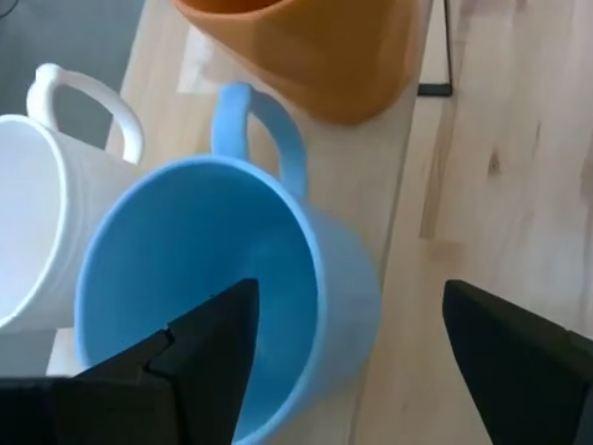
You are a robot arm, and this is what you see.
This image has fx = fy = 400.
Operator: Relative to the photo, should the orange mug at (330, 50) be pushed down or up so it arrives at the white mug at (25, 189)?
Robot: down
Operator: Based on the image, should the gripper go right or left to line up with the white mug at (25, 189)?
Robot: left
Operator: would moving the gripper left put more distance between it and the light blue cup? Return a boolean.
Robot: false
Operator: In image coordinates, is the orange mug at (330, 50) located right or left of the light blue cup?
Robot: right
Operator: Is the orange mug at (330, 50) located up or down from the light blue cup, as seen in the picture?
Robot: up
